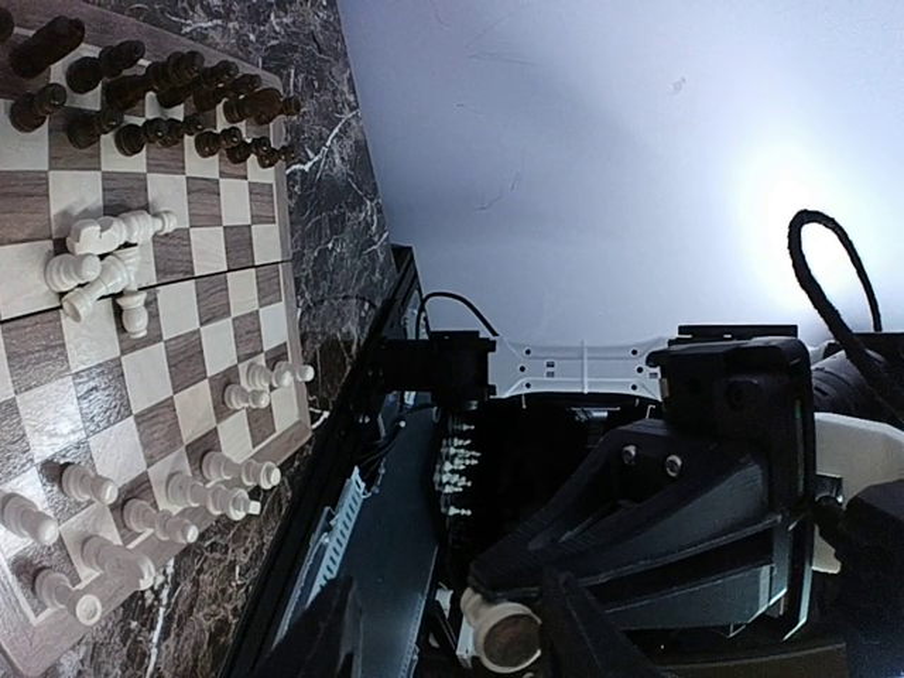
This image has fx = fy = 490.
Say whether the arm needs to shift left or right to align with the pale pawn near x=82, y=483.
Confirmed: left.
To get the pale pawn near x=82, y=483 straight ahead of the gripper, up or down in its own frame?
Move the gripper down.
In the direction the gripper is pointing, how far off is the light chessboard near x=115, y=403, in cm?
Roughly 10.0 centimetres ahead of the tips.
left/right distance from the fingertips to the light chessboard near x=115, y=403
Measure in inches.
Best guess: 6.1 inches to the left.
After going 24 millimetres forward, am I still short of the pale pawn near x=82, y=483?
Yes
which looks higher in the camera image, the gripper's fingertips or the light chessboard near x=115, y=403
The light chessboard near x=115, y=403 is higher in the camera image.
